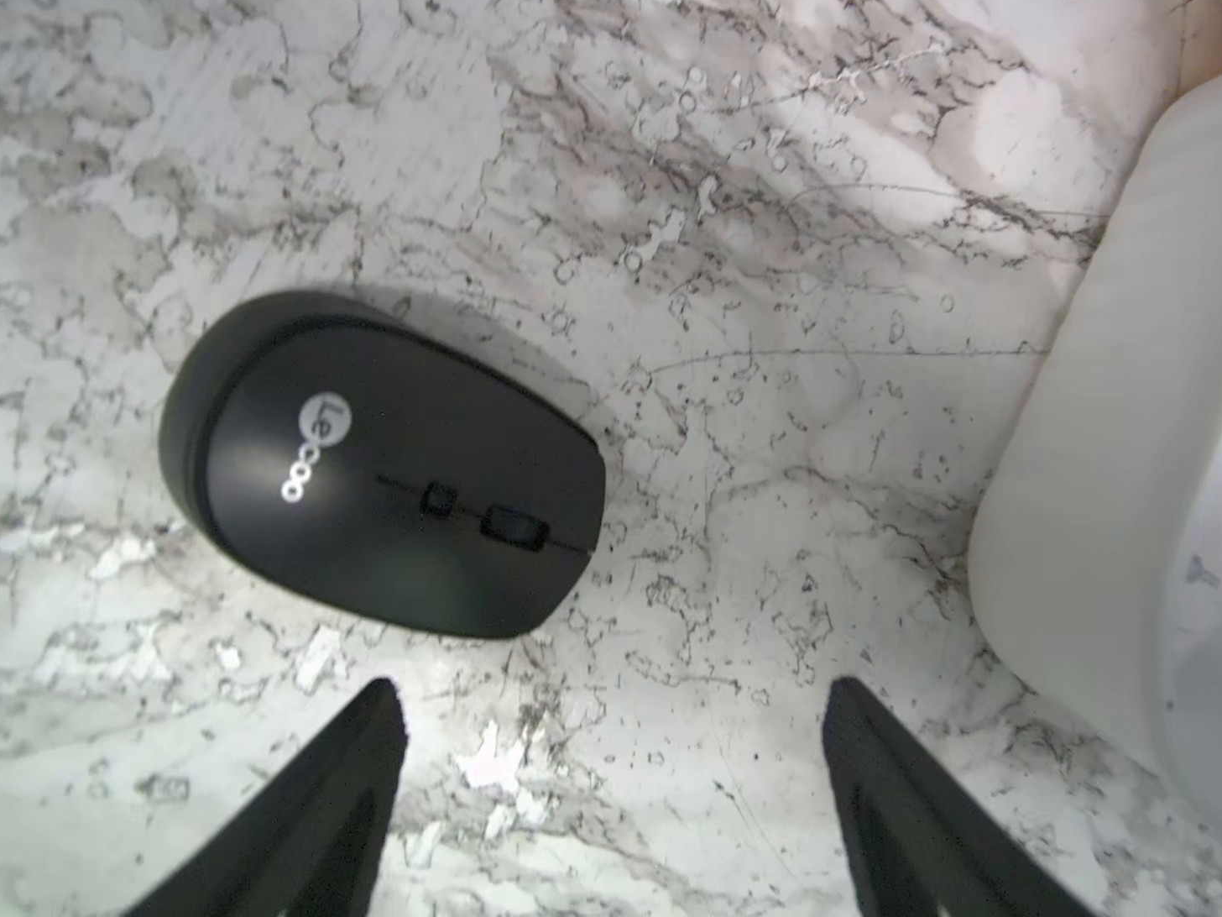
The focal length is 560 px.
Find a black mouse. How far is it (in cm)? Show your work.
Location: (374, 470)
Opposite edges: (180, 370), (578, 577)
Span in pixels = sqrt((578 - 180)^2 + (577 - 370)^2) = 449 px
Actual span: about 9.7 cm
Distance from the camera = focal length * actual span / span in pixels = 560 * 9.7 / 449 = 12.1 cm
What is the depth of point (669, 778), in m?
0.166
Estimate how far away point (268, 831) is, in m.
0.065
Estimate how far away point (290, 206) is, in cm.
13.9
